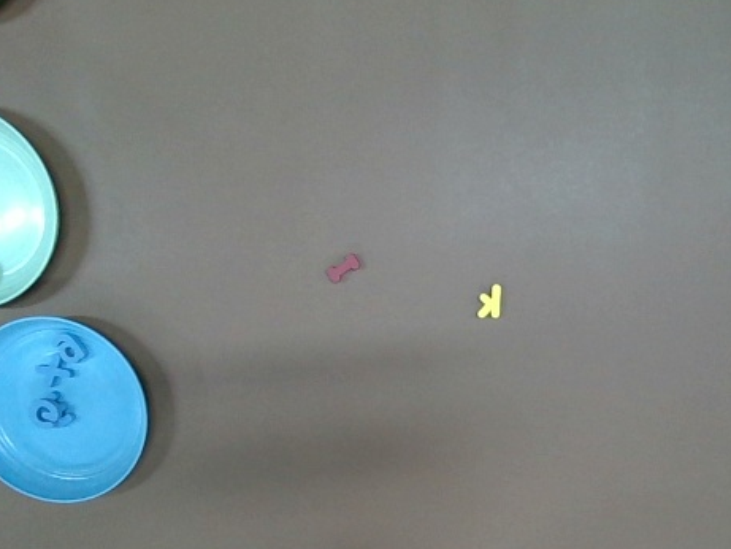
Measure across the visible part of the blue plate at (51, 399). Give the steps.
Physical size ≈ 19.7 cm
Opposite edges: (53, 318), (53, 500)
Apparent size = 500 − 318 = 182 px
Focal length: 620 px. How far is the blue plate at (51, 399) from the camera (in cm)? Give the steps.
Distance from the camera = focal length × physical size / apparent size = 620 × 19.7 / 182 = 67.1 cm
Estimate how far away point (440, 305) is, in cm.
61.9
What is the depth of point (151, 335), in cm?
63.7
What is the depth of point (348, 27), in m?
0.57
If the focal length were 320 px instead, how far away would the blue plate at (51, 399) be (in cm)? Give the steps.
Distance from the camera = focal length × physical size / apparent size = 320 × 19.7 / 182 = 34.6 cm
